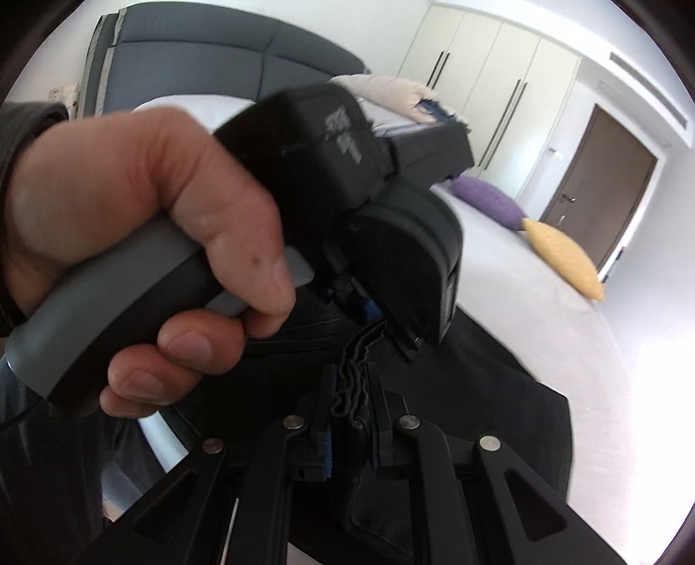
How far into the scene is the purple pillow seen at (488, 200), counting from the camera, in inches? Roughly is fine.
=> The camera is 39 in from the purple pillow seen at (488, 200).
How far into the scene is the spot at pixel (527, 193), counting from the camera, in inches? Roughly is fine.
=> The camera is 82 in from the spot at pixel (527, 193).
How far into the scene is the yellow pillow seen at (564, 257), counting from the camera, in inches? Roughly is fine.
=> The camera is 29 in from the yellow pillow seen at (564, 257).
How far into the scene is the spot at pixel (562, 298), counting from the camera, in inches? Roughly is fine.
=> The camera is 22 in from the spot at pixel (562, 298).
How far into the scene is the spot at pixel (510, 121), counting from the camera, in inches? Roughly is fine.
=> The camera is 69 in from the spot at pixel (510, 121).
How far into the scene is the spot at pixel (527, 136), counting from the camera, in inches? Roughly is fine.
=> The camera is 69 in from the spot at pixel (527, 136).
